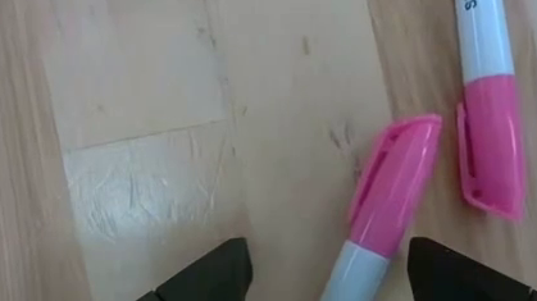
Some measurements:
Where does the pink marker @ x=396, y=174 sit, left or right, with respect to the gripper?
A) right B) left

A

